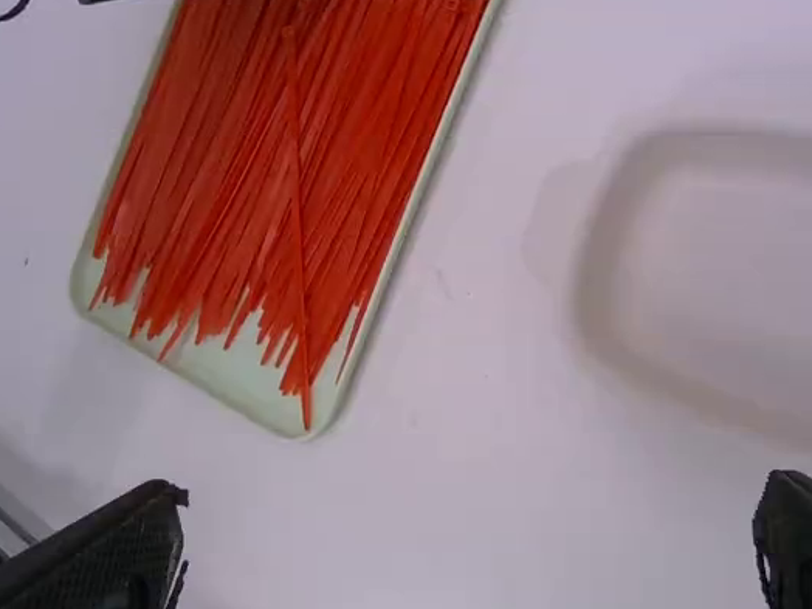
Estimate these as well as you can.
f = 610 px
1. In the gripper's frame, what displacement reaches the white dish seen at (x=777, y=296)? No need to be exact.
15 cm to the right; 6 cm down; 19 cm forward
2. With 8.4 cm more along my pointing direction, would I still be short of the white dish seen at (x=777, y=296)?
Yes
